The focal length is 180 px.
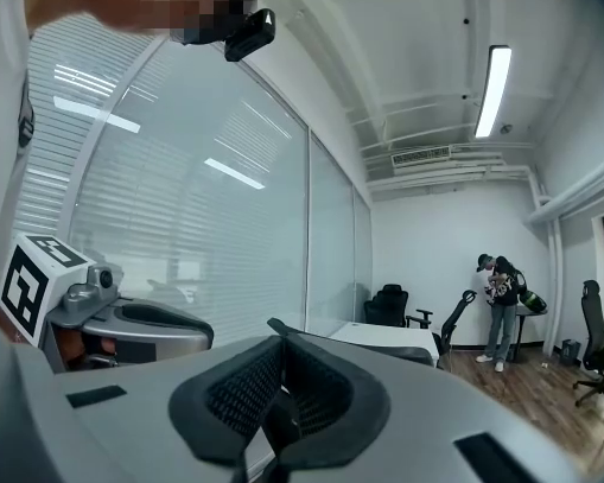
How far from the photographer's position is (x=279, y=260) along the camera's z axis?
2.904 feet

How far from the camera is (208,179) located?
0.579m

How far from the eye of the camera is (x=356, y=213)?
2.173 meters

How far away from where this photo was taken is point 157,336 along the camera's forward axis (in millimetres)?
103

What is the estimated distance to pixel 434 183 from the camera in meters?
2.448

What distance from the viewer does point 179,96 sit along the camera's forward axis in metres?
0.464

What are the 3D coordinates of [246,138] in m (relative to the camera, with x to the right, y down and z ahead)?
(-0.253, -0.482, 0.743)

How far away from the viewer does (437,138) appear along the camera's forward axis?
220.8cm

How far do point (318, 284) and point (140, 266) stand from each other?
3.356 ft

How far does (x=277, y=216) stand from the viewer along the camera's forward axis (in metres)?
0.891

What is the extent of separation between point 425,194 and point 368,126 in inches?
57.76

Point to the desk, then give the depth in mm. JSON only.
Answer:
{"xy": [380, 336], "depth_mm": 1339}

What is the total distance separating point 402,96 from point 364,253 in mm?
2145

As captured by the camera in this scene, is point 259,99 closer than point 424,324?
Yes

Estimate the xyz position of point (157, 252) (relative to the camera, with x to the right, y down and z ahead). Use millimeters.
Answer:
(-413, 29, 421)

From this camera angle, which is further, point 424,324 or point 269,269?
point 424,324

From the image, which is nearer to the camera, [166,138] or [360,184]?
[166,138]

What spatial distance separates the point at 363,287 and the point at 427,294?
3.835ft
